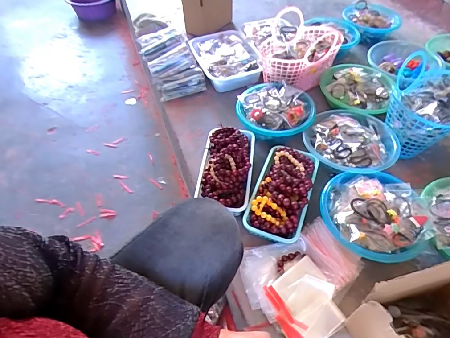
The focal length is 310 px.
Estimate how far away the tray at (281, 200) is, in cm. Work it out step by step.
Endpoints: (296, 149), (267, 239)
Actual size: about 22.5 cm
Size in pixels = sqrt((296 - 267)^2 + (239 - 149)^2) = 95 px
Depth = focal length * actual size / size in pixels = 310 * 22.5 / 95 = 73.4 cm
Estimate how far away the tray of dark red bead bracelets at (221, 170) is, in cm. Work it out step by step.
Endpoints: (251, 132), (233, 213)
Actual size: about 21.0 cm
Size in pixels = sqrt((251 - 233)^2 + (213 - 132)^2) = 83 px
Depth = focal length * actual size / size in pixels = 310 * 21.0 / 83 = 78.4 cm
